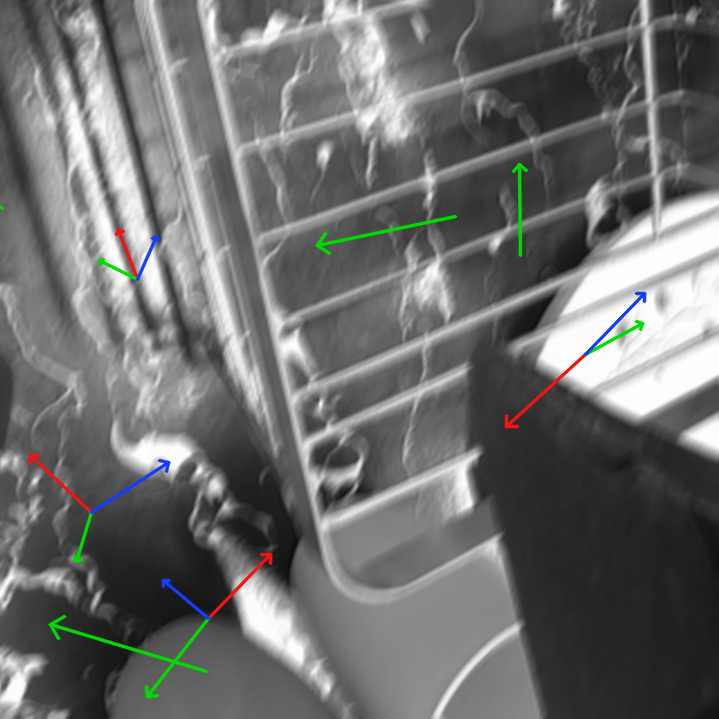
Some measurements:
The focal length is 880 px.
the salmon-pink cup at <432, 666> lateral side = right
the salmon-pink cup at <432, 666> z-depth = 25.6cm
